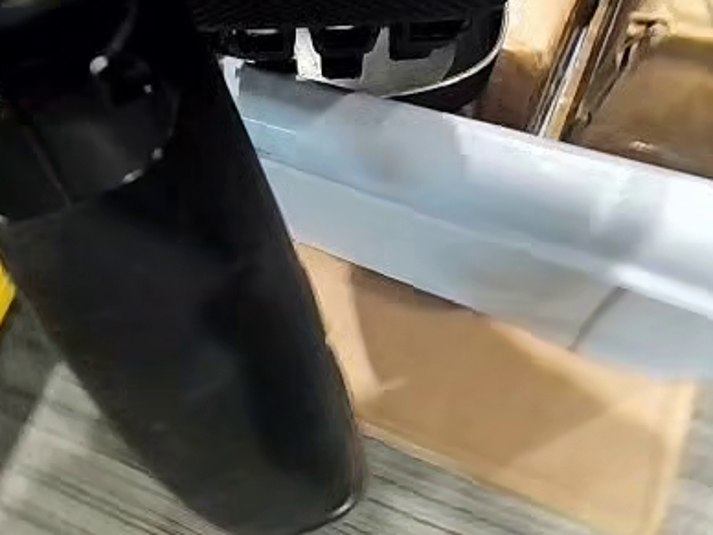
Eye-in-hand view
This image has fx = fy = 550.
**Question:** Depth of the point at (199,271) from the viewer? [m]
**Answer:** Maybe 0.061 metres.

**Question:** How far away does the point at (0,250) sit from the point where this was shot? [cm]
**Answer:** The camera is 5.5 centimetres from the point at (0,250).

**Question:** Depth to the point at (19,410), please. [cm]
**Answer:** Roughly 67.3 centimetres.

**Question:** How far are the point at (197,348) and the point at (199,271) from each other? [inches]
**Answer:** Straight line: 0.4 inches.

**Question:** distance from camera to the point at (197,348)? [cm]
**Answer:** 6.7 centimetres from the camera.

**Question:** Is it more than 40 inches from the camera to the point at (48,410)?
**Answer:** No.

